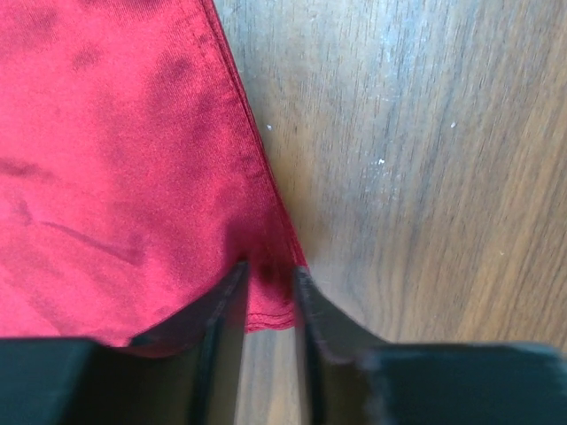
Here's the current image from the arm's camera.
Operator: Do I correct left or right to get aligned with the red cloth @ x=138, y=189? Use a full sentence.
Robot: To bring the tool in line with the red cloth, nudge it left.
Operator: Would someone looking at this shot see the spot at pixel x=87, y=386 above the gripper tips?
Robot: No.
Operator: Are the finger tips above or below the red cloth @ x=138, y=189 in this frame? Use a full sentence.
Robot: In the frame, the finger tips are below the red cloth @ x=138, y=189.
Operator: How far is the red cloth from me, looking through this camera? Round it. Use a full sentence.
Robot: Measured from the camera, the red cloth is 6 in away.
